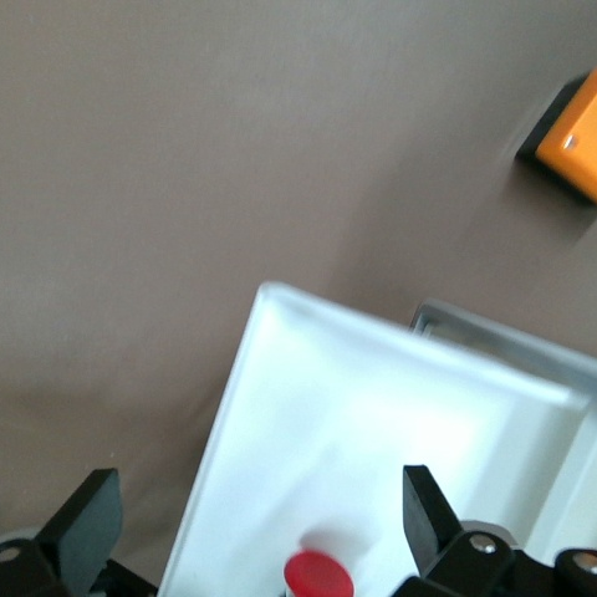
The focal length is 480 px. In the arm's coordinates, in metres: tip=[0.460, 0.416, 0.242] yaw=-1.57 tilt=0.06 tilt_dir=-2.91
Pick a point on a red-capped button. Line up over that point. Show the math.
Red-capped button: at (312, 572)
Where the gripper would land: (267, 382)
Gap right in the picture ≈ 0.024 m
Gap up in the picture ≈ -0.115 m
Picture right, in the arm's axes = (cos(yaw), sin(yaw)) = (cos(-1.57), sin(-1.57)) = (0.001, -1.000)
Picture up, in the arm's axes = (-sin(yaw), cos(yaw)) = (1.000, 0.001)
Move = gap right · picture right + gap up · picture up = 0.024 · (0.001, -1.000) + (-0.115) · (1.000, 0.001) = (-0.115, -0.024) m
New position = tip + move = (0.460, 0.416) + (-0.115, -0.024) = (0.345, 0.392) m
Distance to move = √((-0.115)² + (-0.024)²) = 0.117 m
Already lined up (within 0.02 m)? 0.117 ≥ 0.02, so no
